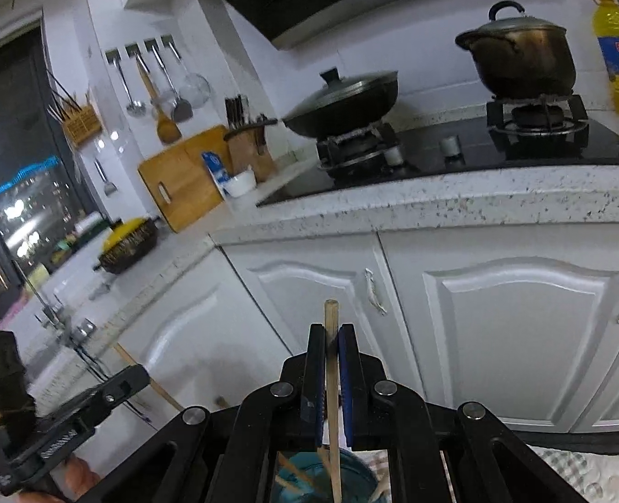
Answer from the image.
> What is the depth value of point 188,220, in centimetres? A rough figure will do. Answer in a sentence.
Along the camera's viewing axis, point 188,220 is 90 cm out.
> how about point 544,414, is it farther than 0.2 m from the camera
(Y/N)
Y
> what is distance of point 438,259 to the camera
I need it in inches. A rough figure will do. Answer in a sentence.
Point 438,259 sits 15 in from the camera.
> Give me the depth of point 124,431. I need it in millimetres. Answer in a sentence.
The range from the camera to point 124,431 is 461 mm.
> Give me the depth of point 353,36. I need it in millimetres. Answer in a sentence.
The camera sees point 353,36 at a depth of 698 mm.
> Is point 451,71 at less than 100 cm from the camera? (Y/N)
Y
